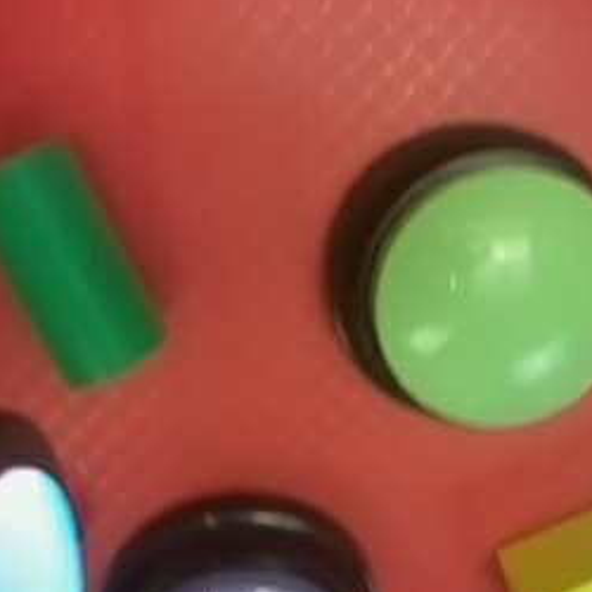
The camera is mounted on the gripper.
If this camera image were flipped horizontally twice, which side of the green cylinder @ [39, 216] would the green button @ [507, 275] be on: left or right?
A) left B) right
B

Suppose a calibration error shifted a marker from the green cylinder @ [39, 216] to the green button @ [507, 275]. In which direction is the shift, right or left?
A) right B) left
A

